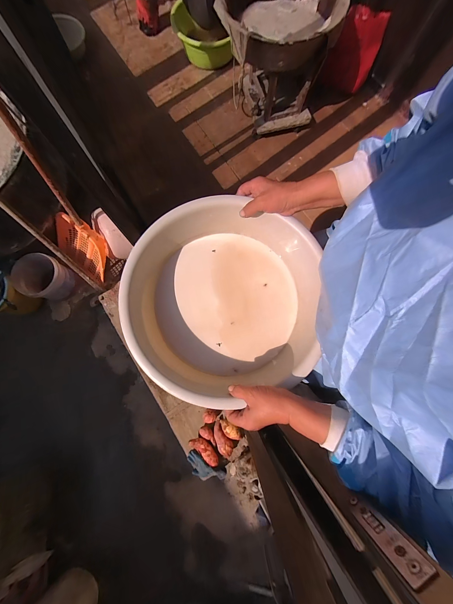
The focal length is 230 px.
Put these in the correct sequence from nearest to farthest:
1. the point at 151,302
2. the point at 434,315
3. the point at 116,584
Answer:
the point at 434,315 < the point at 151,302 < the point at 116,584

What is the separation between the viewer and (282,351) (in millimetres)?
467

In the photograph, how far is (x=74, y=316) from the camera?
5.149 feet

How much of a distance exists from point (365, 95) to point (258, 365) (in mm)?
2124

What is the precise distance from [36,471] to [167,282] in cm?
158.6

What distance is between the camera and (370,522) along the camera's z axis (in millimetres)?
238

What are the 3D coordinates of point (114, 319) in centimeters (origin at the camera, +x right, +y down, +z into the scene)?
(-69.1, 10.6, 142.3)

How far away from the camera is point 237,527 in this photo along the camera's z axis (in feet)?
4.241

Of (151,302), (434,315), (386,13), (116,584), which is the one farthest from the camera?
(386,13)

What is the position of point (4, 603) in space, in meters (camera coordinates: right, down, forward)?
(-0.980, 1.332, 1.015)

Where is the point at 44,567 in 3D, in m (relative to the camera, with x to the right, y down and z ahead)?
(-0.890, 1.295, 1.122)

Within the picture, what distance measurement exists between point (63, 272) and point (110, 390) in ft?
2.594

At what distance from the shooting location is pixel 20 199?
112.5 centimetres

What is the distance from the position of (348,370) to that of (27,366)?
2.009m

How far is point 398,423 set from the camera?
8.01 inches

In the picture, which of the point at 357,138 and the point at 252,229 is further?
the point at 357,138

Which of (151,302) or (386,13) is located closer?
(151,302)

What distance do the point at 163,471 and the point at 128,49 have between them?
2860 mm

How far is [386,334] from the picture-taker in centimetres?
20.0

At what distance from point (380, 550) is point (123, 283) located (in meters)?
0.456

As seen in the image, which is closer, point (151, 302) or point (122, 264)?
point (151, 302)

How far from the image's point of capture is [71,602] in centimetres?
107.5

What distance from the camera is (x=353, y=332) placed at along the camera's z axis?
0.233 m
